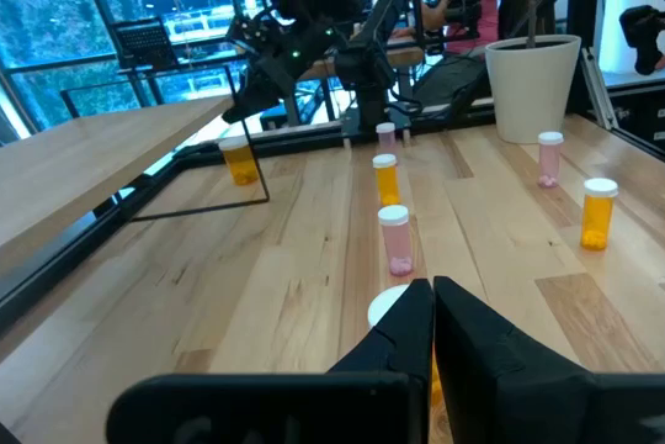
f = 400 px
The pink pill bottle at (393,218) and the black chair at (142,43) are 4.120 m apart.
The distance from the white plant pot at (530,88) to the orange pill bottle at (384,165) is 0.268 m.
